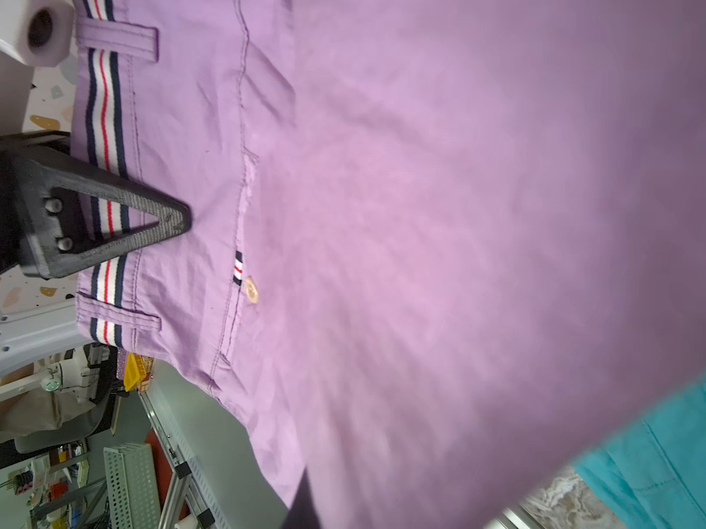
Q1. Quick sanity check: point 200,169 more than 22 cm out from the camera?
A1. No

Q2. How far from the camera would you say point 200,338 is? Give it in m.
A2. 0.18 m

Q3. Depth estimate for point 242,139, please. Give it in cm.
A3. 14 cm

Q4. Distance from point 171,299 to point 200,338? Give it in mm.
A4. 30 mm

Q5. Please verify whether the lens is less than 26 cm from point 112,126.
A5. Yes

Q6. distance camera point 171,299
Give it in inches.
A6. 7 in

